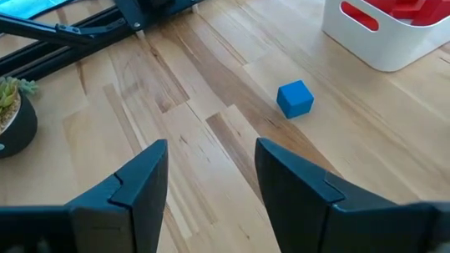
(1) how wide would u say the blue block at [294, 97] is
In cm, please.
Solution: ~3.9 centimetres
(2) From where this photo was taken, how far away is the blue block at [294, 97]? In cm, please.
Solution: ~31.5 centimetres
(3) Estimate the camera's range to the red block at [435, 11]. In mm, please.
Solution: ~326 millimetres
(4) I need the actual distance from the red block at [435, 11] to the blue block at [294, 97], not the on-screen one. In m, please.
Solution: ~0.206 metres
